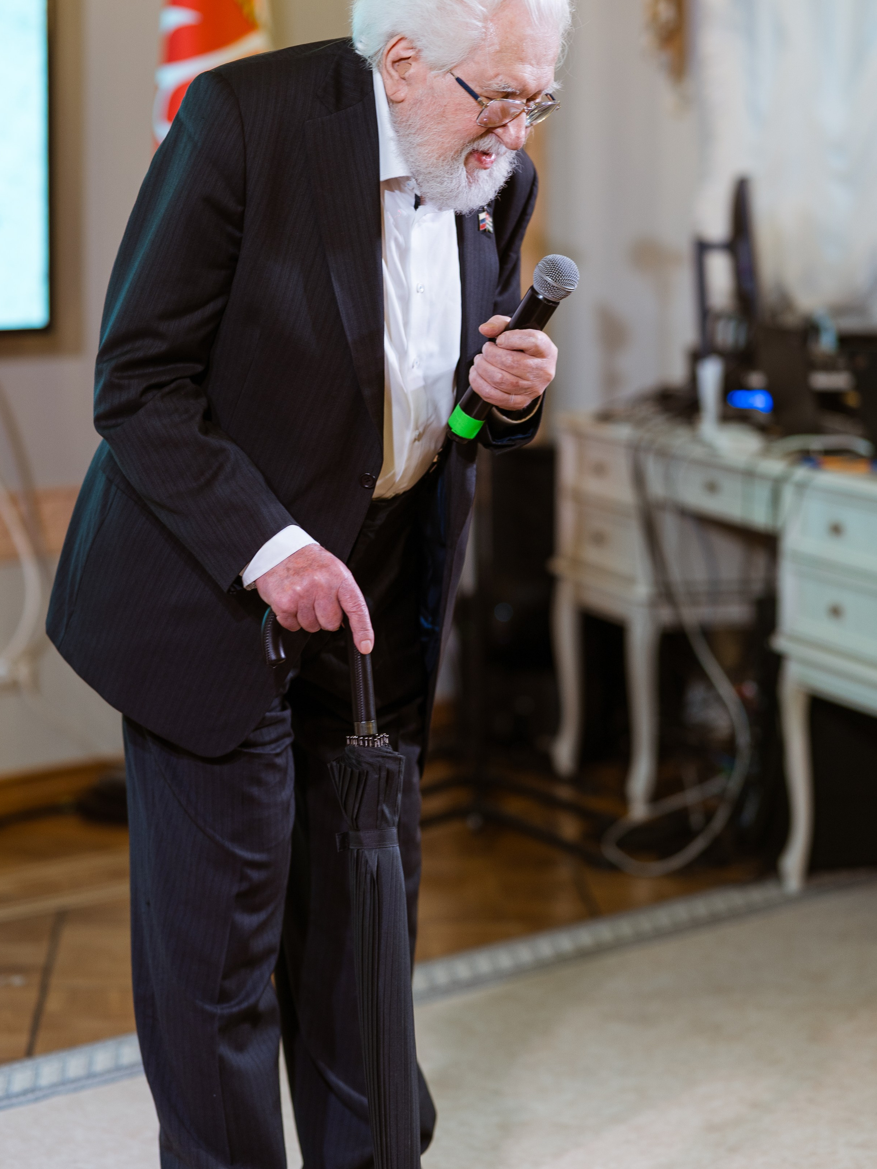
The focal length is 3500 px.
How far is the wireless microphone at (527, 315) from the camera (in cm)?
394.0
